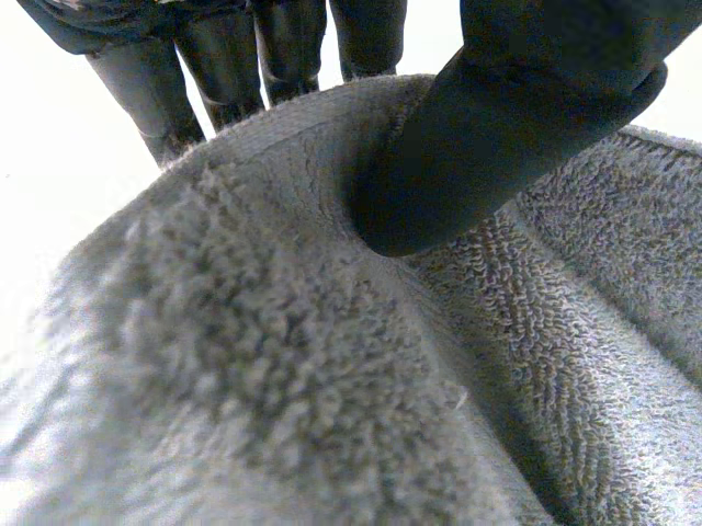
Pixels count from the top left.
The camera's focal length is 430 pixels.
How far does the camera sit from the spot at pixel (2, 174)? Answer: Roughly 57.9cm.
